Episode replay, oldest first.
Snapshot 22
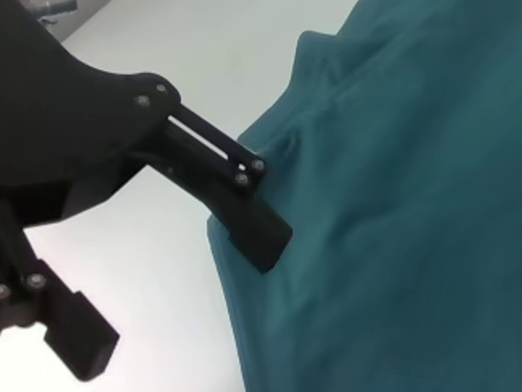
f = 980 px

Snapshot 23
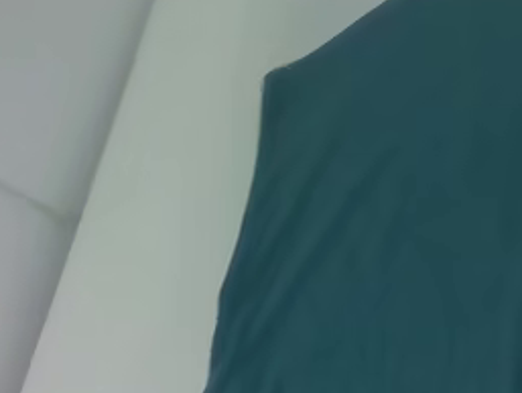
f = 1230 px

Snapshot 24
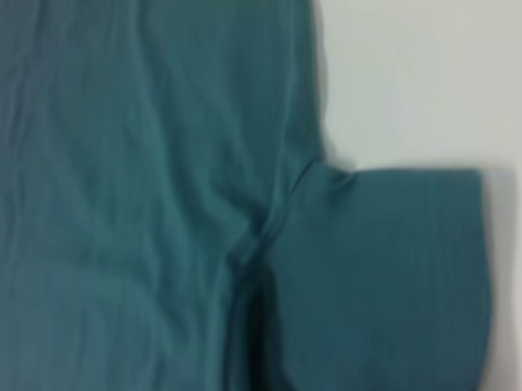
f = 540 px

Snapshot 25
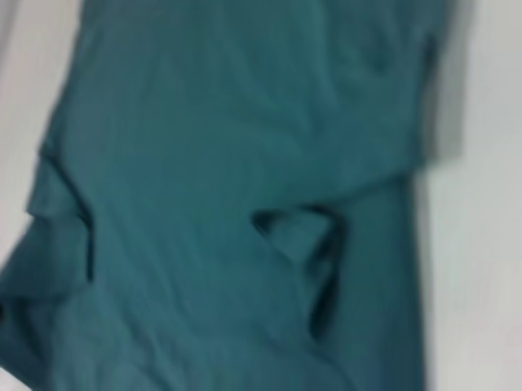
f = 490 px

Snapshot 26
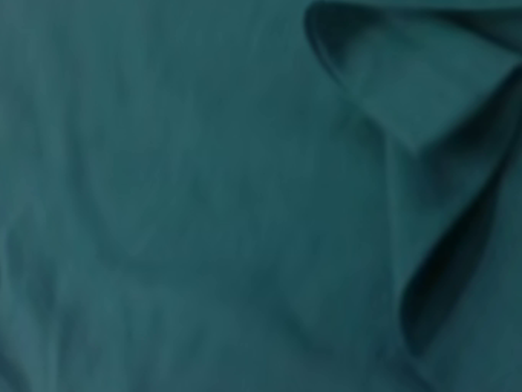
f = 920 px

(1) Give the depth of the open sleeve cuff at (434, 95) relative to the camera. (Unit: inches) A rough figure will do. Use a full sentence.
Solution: From the viewpoint of this photo, the open sleeve cuff at (434, 95) is 9 inches away.
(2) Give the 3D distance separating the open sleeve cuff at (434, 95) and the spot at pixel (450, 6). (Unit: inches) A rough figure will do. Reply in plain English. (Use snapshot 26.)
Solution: Straight-line distance, the open sleeve cuff at (434, 95) to the spot at pixel (450, 6): 1 inch.
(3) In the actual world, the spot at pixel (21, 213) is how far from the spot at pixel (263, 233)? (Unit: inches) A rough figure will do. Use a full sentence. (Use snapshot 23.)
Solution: The spot at pixel (21, 213) and the spot at pixel (263, 233) sit about 14 inches from each other.
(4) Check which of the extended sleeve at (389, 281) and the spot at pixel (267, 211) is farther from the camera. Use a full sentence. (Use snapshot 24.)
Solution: Of the two, the extended sleeve at (389, 281) and the spot at pixel (267, 211), the farther is the spot at pixel (267, 211).
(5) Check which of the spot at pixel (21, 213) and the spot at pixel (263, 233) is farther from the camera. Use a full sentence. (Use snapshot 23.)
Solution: Between the spot at pixel (21, 213) and the spot at pixel (263, 233), the greater distance from the camera belongs to the spot at pixel (21, 213).
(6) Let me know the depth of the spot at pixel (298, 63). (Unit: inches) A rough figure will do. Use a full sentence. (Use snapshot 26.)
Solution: Along the camera's viewing axis, the spot at pixel (298, 63) is 11 inches out.
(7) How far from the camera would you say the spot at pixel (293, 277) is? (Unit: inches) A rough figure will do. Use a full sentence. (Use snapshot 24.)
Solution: The estimated depth of the spot at pixel (293, 277) from the camera is 10 inches.
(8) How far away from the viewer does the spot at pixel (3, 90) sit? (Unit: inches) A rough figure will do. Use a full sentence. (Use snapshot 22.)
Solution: The spot at pixel (3, 90) has a depth from the camera of 13 inches.
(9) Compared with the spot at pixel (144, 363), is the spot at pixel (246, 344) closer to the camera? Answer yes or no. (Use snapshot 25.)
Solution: Yes.
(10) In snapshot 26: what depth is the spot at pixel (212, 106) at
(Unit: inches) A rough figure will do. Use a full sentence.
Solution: The scene depth at the spot at pixel (212, 106) is 12 inches.
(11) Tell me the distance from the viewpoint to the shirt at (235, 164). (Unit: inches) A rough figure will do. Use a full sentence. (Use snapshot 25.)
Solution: The distance from the camera to the shirt at (235, 164) is 15 inches.
